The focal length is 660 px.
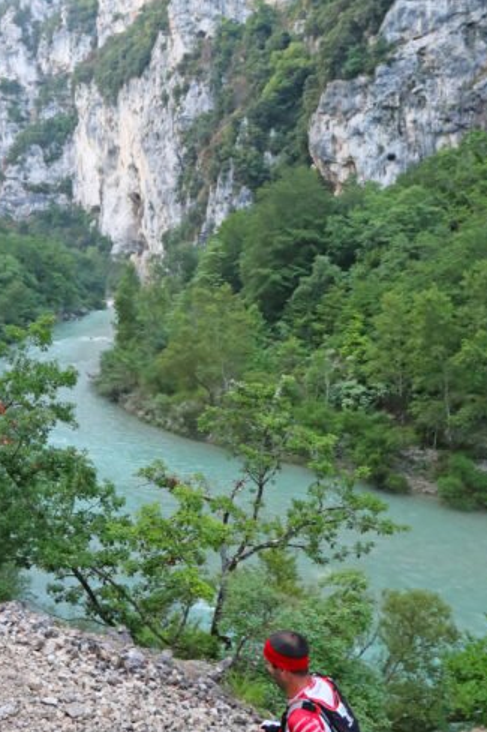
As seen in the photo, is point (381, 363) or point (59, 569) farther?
point (381, 363)

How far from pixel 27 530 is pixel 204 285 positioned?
91.6 feet

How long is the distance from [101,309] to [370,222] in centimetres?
4365

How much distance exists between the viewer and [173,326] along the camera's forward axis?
93.7 feet

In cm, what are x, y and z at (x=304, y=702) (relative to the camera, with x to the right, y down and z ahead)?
(23, 130, 262)

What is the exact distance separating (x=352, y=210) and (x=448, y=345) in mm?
15672

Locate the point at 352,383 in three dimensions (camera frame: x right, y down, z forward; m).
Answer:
(3.35, 0.50, 20.82)

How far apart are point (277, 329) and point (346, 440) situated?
9827 mm

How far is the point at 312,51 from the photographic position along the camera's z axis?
5563 centimetres

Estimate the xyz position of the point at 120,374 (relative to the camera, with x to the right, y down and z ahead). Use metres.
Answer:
(-5.41, 0.32, 28.61)

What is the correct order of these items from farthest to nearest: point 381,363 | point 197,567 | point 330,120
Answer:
point 330,120, point 381,363, point 197,567

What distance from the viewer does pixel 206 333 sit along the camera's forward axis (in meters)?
25.2

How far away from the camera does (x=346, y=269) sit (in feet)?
103

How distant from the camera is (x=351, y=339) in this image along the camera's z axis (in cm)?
2311

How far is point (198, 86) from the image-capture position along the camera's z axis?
69.8 metres

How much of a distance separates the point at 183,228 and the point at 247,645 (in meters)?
59.0

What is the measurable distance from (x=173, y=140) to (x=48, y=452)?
6856cm

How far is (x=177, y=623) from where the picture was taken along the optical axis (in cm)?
790

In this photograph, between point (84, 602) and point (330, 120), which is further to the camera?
point (330, 120)

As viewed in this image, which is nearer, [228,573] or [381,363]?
[228,573]

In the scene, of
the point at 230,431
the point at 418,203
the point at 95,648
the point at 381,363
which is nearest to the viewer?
the point at 95,648

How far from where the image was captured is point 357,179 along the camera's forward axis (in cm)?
4496

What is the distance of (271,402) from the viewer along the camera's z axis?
366 inches
